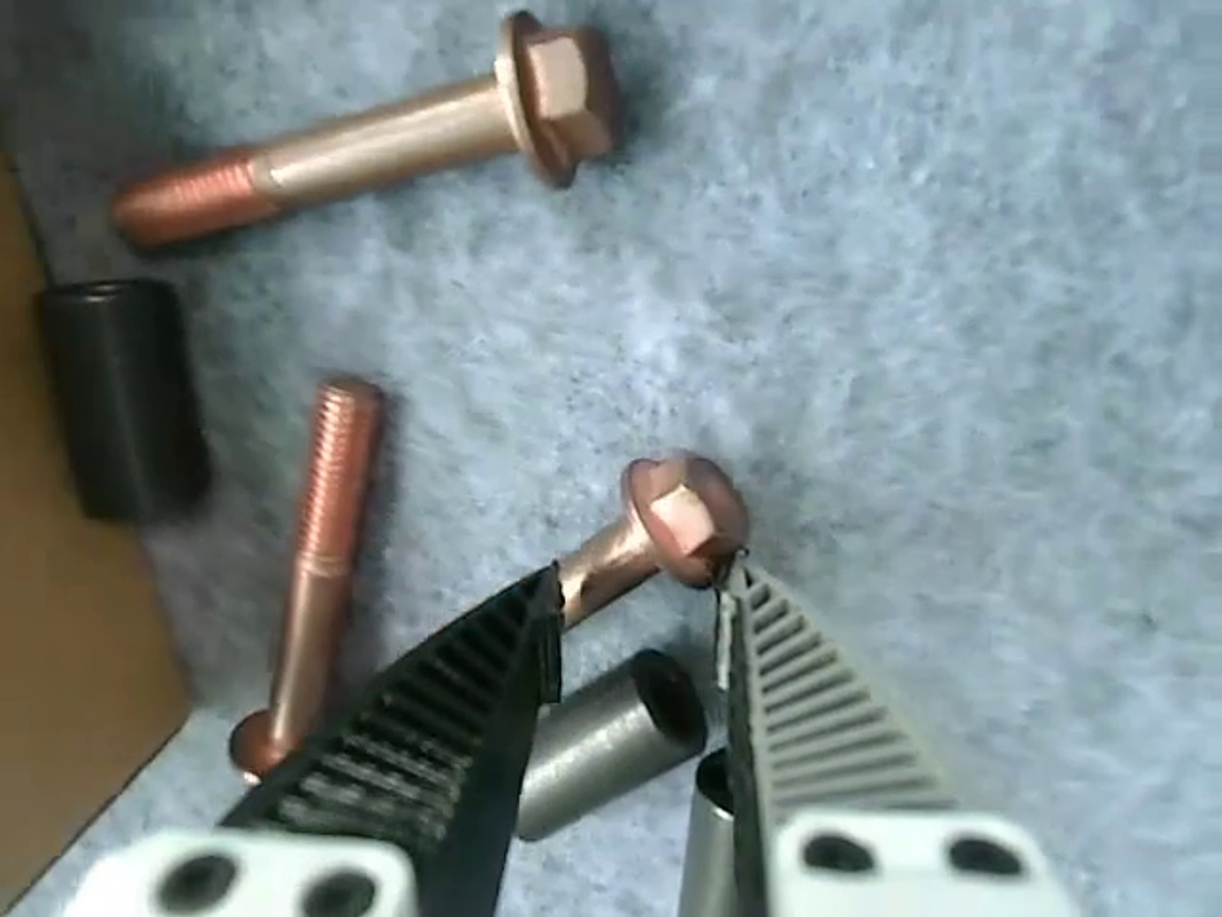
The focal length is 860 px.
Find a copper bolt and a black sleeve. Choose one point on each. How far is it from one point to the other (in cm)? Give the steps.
Copper bolt: pixel (648, 537), depth ≈ 12.1 cm
Black sleeve: pixel (125, 398), depth ≈ 12.7 cm
Gap in the image plane ≈ 7.9 cm
Depth gap = 12.7 - 12.1 = 0.6 cm
Total distance = √(gap in the image plane² + depth gap²) = √(7.9² + 0.6²) = 7.9 cm
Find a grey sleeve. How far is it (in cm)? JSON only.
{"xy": [613, 742], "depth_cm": 13.4}
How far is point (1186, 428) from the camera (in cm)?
11.4
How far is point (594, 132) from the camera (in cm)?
10.2
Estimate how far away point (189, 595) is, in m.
0.154
